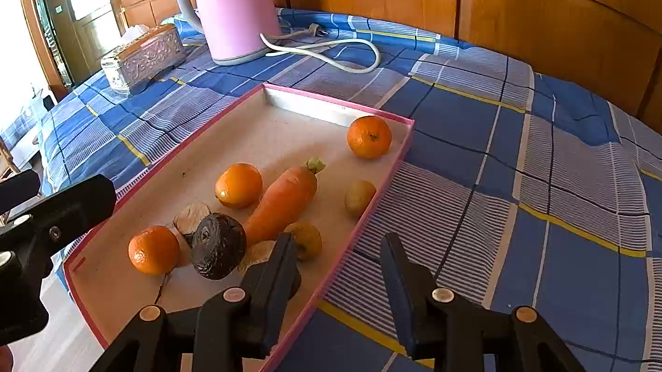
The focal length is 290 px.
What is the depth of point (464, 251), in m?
0.192
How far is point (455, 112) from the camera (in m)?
0.323
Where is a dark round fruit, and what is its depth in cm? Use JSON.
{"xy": [217, 251], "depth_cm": 15.4}
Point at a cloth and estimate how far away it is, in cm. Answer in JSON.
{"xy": [529, 192], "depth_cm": 22.9}
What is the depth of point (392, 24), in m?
0.485
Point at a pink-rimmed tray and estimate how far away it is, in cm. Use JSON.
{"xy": [272, 129], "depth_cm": 31.0}
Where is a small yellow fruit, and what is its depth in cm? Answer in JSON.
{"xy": [360, 192], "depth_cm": 21.2}
